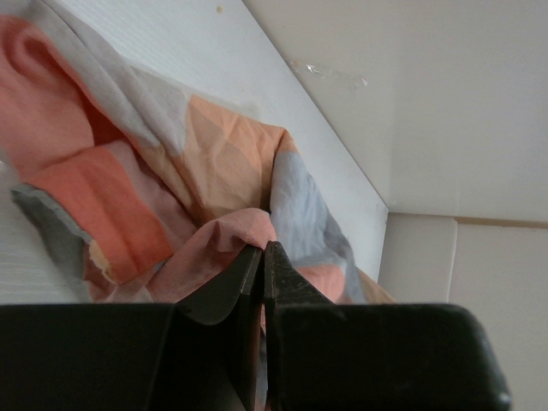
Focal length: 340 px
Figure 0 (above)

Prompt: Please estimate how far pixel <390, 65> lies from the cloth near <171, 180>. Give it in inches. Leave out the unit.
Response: 8.7

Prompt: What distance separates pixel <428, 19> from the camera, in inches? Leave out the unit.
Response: 9.1

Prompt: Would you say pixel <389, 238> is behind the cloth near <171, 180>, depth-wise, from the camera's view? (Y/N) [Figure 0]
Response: Y

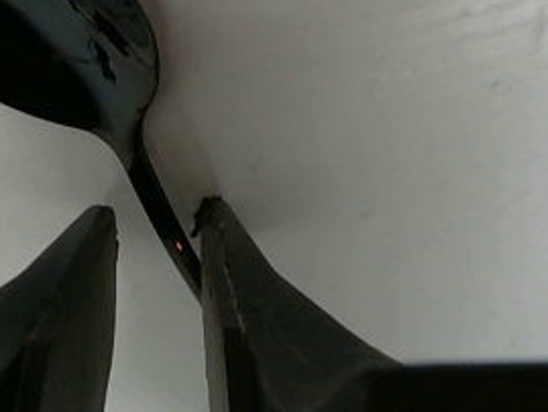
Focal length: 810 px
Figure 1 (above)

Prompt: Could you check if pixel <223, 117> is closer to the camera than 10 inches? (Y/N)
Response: Y

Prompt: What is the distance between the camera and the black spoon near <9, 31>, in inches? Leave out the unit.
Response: 4.4

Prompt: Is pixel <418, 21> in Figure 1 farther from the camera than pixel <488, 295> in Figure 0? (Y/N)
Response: N

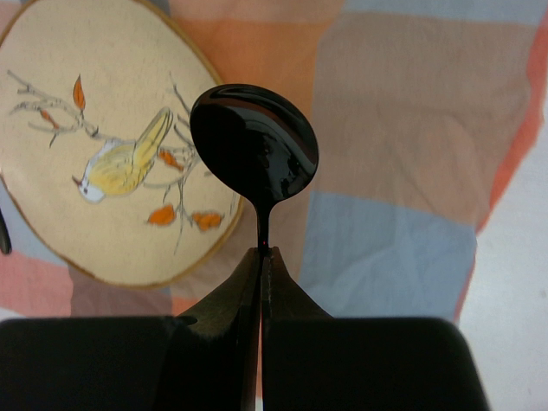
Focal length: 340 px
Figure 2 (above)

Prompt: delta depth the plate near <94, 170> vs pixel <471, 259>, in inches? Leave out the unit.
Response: 2.3

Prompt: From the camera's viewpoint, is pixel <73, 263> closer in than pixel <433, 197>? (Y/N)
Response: N

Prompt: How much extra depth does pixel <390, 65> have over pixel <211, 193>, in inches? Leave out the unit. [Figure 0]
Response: 3.8

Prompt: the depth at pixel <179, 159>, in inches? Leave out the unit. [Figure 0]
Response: 6.7

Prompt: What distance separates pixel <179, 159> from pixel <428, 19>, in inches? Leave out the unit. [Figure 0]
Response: 7.8

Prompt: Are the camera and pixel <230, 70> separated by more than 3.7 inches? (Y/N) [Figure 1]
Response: Y

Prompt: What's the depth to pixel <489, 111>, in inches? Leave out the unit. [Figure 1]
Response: 5.3

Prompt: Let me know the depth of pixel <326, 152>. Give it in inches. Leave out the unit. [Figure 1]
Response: 5.6

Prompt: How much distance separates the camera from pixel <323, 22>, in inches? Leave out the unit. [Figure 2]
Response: 6.6

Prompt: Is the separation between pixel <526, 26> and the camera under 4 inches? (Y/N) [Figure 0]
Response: N

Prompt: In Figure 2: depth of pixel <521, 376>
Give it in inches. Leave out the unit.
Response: 9.0

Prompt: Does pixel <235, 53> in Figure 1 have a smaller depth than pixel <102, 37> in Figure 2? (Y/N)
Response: Y

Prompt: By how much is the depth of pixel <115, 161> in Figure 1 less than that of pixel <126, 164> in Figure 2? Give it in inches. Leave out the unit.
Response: 3.7

